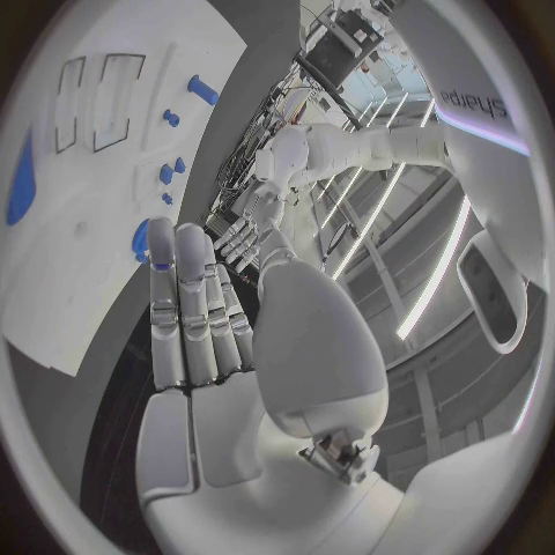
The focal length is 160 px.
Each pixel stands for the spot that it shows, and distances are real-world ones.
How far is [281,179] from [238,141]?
1.221 ft

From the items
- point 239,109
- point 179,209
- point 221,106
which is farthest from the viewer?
point 179,209

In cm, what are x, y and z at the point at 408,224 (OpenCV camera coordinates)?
(294.8, -90.4, 253.9)

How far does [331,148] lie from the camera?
31.1 centimetres

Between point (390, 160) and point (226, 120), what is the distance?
0.481m

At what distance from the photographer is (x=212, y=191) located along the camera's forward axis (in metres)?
0.617

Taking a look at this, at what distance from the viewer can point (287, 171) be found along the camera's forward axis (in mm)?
293

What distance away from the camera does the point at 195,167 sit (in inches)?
12.87

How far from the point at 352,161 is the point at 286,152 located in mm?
203

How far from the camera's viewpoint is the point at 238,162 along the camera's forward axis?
0.618 meters

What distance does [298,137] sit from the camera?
26.4 centimetres

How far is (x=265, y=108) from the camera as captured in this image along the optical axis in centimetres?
47.8

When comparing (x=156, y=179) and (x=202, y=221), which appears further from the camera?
(x=202, y=221)

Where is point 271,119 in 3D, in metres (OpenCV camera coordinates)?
(-0.006, -0.565, 0.564)

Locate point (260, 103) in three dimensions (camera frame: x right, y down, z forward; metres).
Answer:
(-0.042, -0.498, 0.426)

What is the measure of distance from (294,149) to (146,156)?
25.9 cm

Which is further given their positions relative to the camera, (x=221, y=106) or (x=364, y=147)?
(x=364, y=147)

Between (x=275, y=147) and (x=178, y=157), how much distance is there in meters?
0.189

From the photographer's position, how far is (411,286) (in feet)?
7.054

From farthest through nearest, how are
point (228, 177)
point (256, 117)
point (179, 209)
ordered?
point (228, 177) → point (256, 117) → point (179, 209)

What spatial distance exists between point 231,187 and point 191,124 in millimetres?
579

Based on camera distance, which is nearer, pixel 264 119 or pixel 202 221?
pixel 264 119

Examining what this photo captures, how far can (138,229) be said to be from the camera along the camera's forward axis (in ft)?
0.706
